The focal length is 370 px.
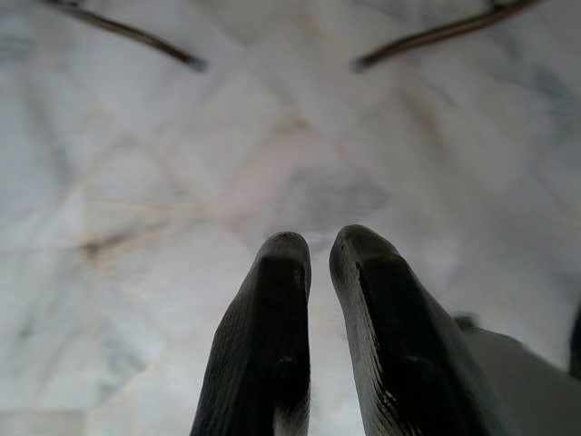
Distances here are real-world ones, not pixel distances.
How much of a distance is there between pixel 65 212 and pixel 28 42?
1.433 ft

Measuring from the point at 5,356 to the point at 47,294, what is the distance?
169mm

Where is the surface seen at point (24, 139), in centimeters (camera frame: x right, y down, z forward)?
(-63.4, -18.7, 85.8)

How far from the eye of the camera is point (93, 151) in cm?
82.6

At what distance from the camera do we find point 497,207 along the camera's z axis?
2.600ft

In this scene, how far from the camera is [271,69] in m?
0.803

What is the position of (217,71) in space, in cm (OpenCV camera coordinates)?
(-17.0, -32.7, 81.3)

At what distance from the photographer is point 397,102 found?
793mm

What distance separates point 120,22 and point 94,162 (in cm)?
33.5

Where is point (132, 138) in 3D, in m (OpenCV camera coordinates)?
(-0.359, -0.179, 0.817)

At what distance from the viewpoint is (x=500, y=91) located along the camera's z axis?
2.625ft

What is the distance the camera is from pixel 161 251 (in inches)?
30.76

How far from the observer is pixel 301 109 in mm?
791

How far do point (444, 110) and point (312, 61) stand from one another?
0.305 metres

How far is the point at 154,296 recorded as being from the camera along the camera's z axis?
30.38 inches

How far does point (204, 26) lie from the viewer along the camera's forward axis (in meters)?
0.829

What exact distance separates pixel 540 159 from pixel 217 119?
70.5 cm

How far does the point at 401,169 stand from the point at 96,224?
26.51 inches
